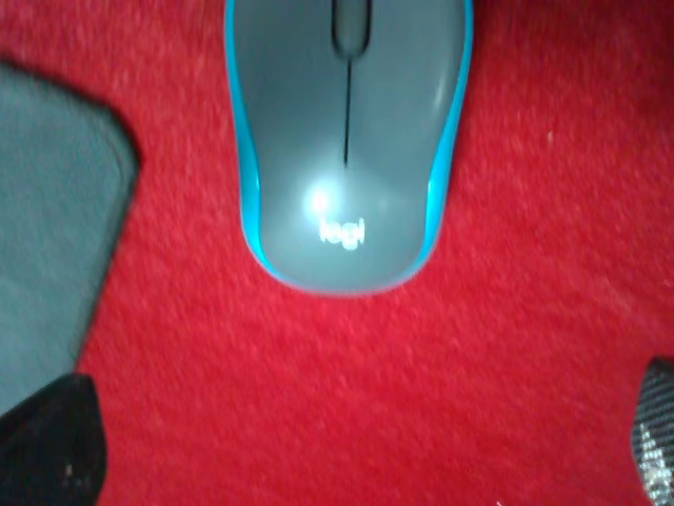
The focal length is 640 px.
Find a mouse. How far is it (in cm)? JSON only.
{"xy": [348, 89], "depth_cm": 13.7}
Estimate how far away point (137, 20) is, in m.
0.161
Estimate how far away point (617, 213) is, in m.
0.190
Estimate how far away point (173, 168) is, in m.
0.181
